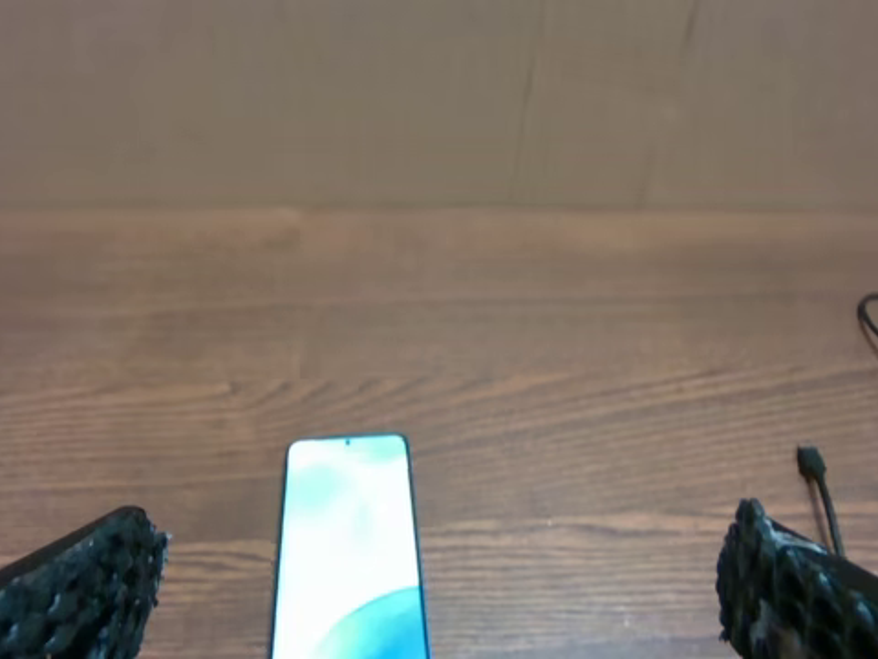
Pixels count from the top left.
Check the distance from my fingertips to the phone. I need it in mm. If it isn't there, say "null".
The distance separating the phone from the fingertips is 243 mm.
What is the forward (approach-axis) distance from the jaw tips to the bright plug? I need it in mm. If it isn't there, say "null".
null
